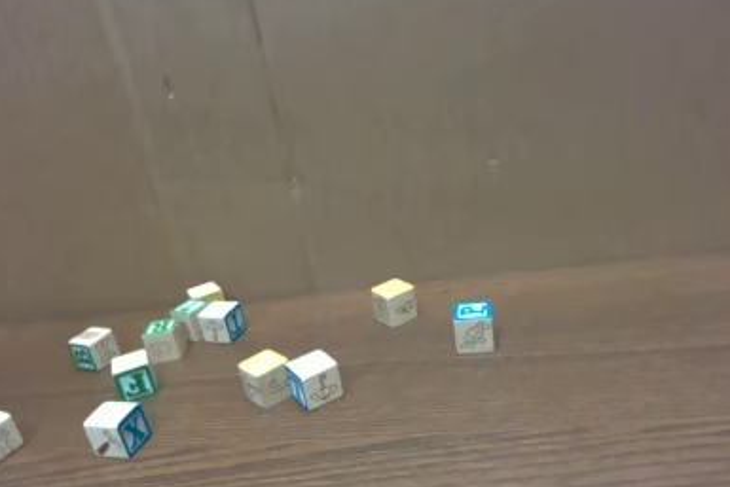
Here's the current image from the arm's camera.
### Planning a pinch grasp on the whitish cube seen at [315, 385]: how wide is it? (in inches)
It measures about 1.5 in.

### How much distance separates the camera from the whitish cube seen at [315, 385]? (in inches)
It's roughly 17.8 in from the lens.

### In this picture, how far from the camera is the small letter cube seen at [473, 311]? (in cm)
I'd estimate 48.2 cm.

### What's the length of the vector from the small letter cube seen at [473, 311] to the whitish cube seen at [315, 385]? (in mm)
I'd say 136 mm.

